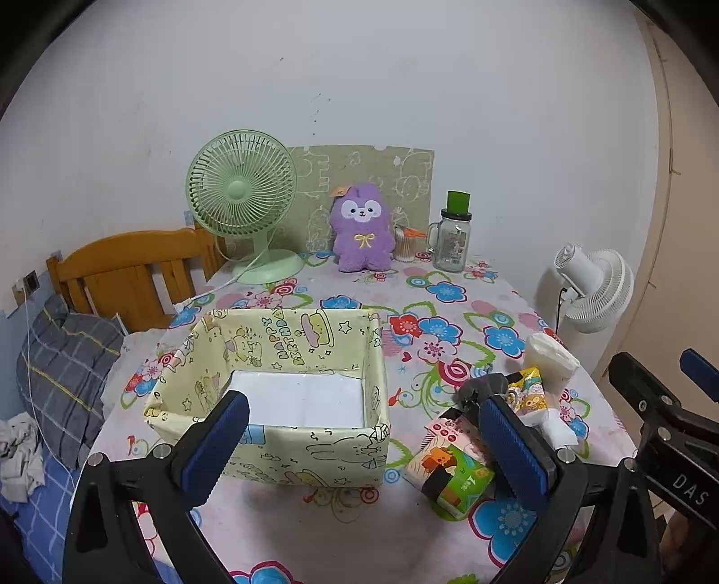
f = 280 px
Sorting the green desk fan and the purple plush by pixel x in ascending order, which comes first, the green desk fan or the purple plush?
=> the green desk fan
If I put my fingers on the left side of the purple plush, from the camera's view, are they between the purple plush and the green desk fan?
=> yes
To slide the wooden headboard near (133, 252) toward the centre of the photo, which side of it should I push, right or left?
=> left
